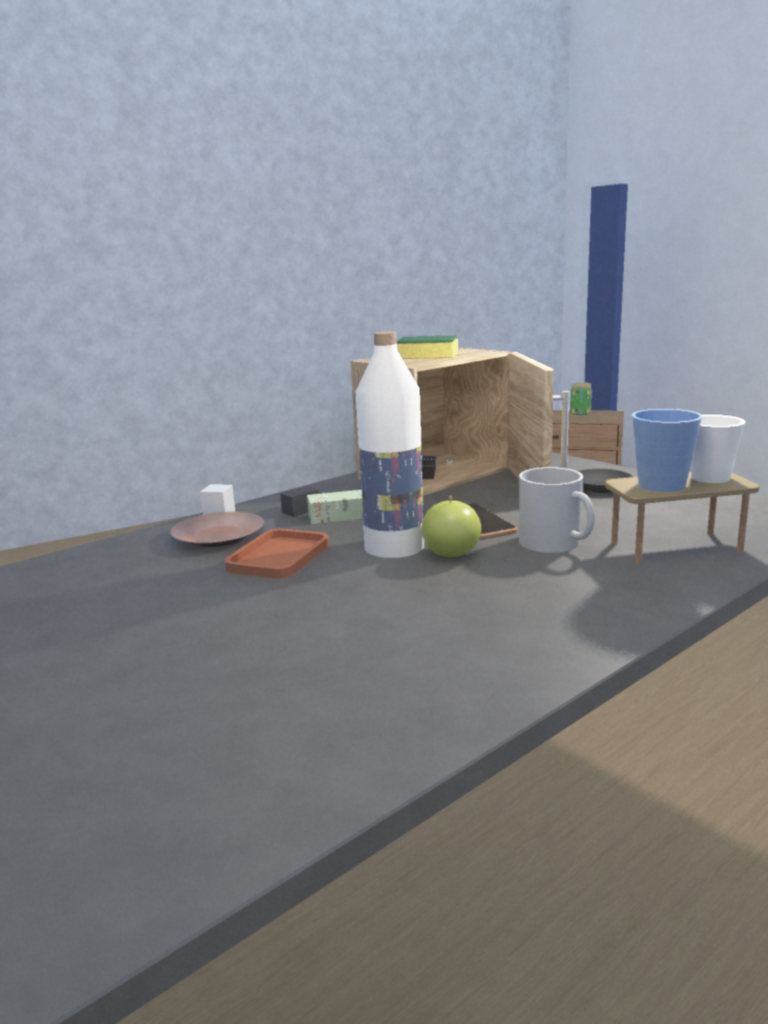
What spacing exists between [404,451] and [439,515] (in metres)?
0.100

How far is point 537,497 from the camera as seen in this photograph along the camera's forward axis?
42.69 inches

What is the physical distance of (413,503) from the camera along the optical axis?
109.8 cm

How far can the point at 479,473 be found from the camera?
4.867 feet

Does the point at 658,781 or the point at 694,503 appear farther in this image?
the point at 658,781

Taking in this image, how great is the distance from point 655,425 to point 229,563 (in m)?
0.599

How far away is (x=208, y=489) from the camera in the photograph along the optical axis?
1305mm

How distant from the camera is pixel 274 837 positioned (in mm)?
588

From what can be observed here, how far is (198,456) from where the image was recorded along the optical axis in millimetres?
3903

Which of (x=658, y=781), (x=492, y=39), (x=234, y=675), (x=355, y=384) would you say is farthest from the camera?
(x=492, y=39)

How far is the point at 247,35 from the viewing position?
349.5 cm

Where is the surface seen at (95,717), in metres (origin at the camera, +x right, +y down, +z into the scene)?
(-0.280, 0.200, 0.755)

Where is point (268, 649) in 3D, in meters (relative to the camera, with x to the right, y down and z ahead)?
(-0.129, 0.154, 0.869)

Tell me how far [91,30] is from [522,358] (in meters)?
2.924

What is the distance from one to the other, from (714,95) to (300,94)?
6.214 ft

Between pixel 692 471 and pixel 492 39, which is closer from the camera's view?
pixel 692 471

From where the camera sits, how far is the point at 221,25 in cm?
343.7
